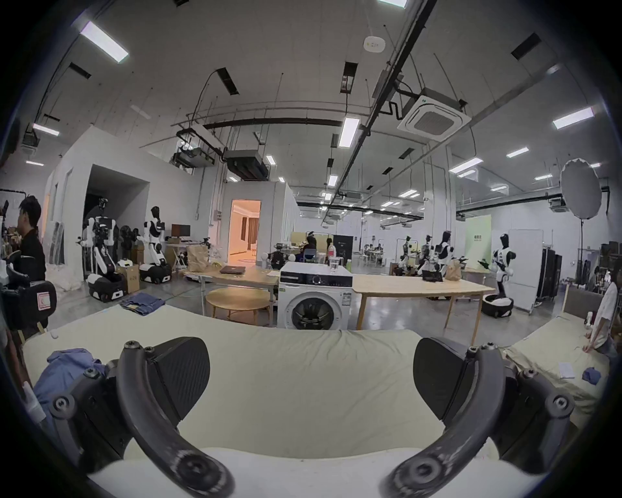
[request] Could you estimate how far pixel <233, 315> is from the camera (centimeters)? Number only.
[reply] 220.1
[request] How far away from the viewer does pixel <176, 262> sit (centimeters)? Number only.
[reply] 383.8
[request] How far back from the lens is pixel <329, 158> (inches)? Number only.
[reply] 310.8
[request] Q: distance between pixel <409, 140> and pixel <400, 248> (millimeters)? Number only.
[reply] 4327
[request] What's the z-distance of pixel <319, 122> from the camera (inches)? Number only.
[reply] 132.1
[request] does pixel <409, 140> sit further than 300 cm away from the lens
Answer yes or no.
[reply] Yes.
